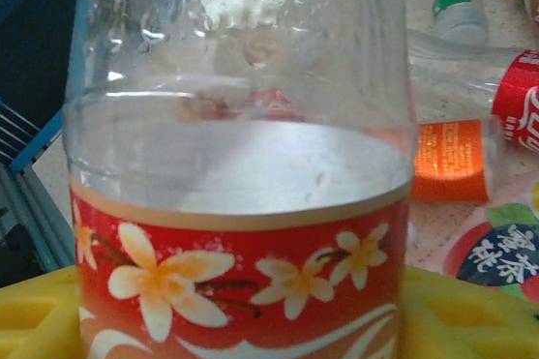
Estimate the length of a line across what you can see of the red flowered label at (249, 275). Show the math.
Real size ≈ 5.1 cm
Edge pixels: (79, 273), (400, 278)
Size in pixels = √((400 - 79)² + (278 - 273)²) = 321 px
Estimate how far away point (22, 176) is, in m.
0.670
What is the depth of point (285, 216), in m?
0.047
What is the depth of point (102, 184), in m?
0.052
